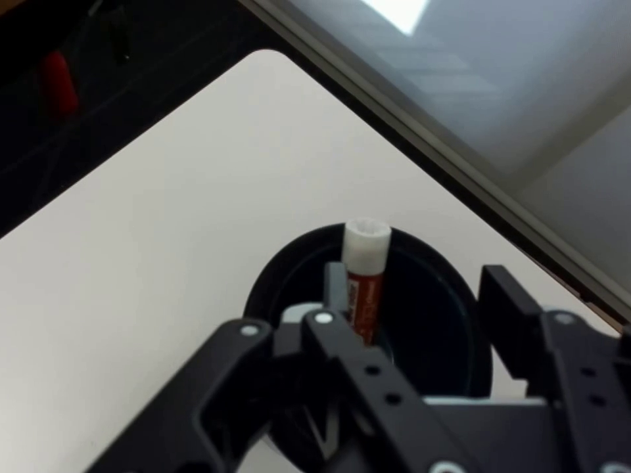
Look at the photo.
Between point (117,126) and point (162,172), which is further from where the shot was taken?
Point (117,126).
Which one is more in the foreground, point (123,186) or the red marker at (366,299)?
The red marker at (366,299).
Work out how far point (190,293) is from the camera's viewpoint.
269 millimeters.
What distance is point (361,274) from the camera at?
188 millimeters.
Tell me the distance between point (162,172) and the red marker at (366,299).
163 millimeters.
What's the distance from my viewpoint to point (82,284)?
259 millimeters.
